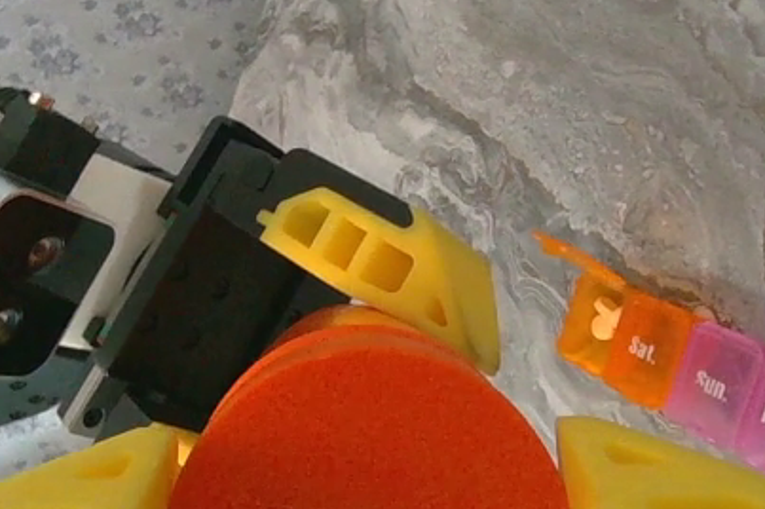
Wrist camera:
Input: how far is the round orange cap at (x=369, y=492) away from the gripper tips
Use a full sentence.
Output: The round orange cap at (x=369, y=492) sits 10 mm from the gripper's fingertips.
